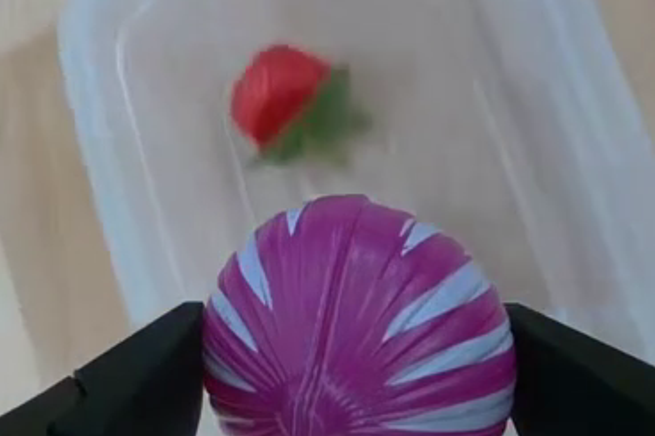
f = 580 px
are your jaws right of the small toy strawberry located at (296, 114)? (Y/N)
Y
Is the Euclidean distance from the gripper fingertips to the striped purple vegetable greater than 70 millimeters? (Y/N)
N
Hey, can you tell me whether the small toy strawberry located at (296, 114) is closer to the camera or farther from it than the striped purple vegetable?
farther
